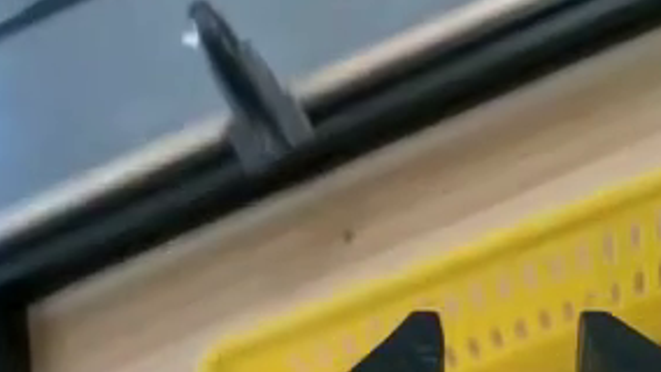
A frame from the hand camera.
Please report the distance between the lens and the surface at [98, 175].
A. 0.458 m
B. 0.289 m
B
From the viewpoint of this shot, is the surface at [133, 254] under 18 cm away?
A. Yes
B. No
B
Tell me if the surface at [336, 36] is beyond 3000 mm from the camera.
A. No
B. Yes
A
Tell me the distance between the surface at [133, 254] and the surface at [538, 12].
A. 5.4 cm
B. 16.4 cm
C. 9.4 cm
B
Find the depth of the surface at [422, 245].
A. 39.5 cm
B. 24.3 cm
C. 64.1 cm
B
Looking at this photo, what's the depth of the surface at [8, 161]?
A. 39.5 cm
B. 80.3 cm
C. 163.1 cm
C
